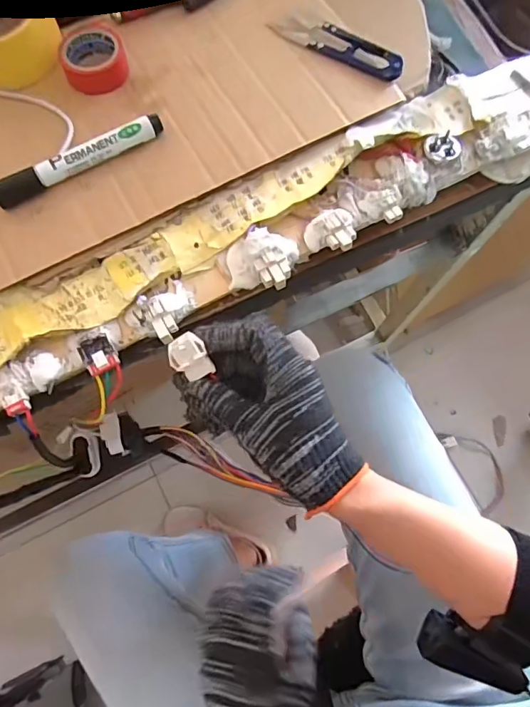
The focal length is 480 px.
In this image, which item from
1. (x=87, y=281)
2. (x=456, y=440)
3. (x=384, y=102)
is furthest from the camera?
(x=456, y=440)

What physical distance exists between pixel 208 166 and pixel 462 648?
390mm

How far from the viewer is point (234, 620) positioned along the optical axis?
366mm

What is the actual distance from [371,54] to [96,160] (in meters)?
0.235

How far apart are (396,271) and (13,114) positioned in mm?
405

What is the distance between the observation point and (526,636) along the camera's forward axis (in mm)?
302

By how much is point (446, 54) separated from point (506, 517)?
950 mm

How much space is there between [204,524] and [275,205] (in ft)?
2.552

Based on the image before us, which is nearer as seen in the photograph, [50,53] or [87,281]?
[87,281]

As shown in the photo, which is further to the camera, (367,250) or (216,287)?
(367,250)

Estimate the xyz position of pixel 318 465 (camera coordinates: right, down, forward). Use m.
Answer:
(0.033, 0.070, 0.299)

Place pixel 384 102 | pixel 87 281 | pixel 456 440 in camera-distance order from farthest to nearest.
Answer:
pixel 456 440 → pixel 384 102 → pixel 87 281

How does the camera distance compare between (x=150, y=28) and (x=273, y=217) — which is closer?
(x=273, y=217)

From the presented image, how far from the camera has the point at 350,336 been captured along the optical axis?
1162mm

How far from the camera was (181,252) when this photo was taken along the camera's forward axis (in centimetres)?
35.2

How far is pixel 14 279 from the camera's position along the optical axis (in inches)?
13.09

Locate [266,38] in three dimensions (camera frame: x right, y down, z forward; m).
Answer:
(0.001, -0.260, 0.398)

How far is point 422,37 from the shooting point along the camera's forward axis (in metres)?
0.412

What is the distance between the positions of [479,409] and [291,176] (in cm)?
92.9

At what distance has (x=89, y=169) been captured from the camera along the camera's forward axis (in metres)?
0.356

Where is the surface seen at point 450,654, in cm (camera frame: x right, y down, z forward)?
(13.1, 21.3, 34.1)

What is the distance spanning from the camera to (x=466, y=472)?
42.45 inches

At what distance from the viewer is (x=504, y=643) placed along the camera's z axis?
0.309 meters
